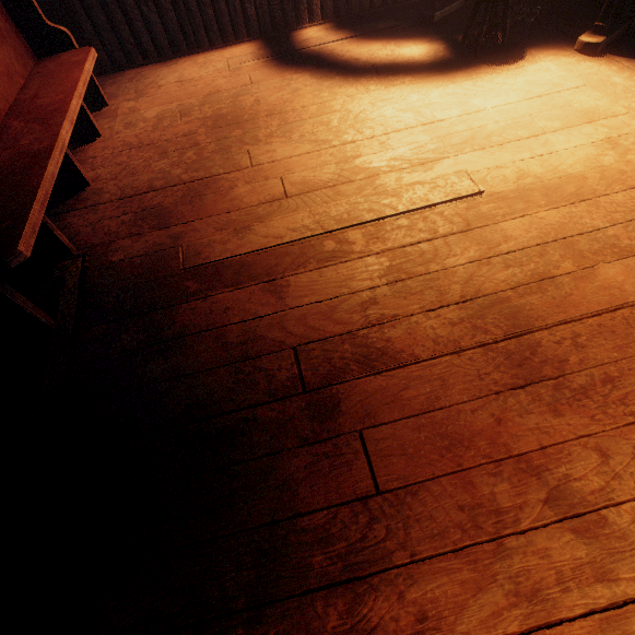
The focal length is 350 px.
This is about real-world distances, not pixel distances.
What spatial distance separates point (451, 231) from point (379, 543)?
1.71m

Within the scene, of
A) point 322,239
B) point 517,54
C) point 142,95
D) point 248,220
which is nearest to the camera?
point 322,239

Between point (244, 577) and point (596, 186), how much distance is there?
2.84 metres

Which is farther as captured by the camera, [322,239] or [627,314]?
[322,239]

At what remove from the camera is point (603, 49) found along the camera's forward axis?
3.20m

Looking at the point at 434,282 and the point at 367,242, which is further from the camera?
the point at 367,242

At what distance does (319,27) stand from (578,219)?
398 centimetres

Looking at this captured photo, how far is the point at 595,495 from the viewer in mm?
1297

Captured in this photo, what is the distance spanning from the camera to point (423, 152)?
2.62m

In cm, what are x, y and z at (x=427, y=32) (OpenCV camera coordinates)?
(120, -309, 386)

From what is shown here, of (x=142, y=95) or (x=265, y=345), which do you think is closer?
(x=265, y=345)

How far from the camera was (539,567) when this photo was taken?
119cm

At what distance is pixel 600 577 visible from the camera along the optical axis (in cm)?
117

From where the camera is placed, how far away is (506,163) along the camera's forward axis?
2447 millimetres

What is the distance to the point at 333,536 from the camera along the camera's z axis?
1.31 m

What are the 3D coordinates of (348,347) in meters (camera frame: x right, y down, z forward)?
(0.15, 0.15, 1.76)

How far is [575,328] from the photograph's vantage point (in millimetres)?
1688

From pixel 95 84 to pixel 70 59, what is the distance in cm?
40

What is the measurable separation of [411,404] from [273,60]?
13.4 feet

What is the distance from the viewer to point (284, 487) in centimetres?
142

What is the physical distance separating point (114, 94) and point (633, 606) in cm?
544

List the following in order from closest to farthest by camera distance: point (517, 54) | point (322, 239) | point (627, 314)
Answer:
point (627, 314), point (322, 239), point (517, 54)

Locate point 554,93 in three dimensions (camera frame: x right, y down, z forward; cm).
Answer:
(192, -181, 288)
